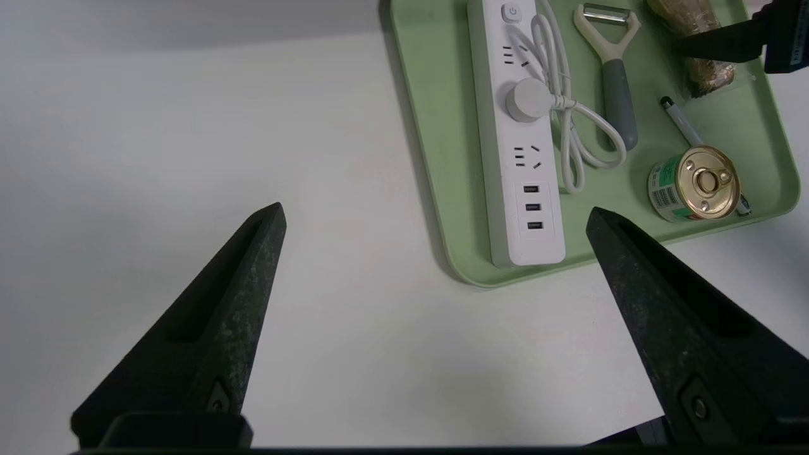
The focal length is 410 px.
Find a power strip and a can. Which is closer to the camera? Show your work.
Power strip: pixel (526, 234), depth ≈ 30.3 cm
Can: pixel (695, 187), depth ≈ 34.1 cm
Compare the depths: 30.3 < 34.1
Closer: power strip
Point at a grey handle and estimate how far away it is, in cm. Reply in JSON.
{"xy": [616, 86], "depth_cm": 36.0}
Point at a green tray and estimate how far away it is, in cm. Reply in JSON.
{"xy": [734, 115], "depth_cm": 40.9}
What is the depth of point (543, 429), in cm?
31.9
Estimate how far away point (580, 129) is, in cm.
36.3
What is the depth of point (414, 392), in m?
0.300
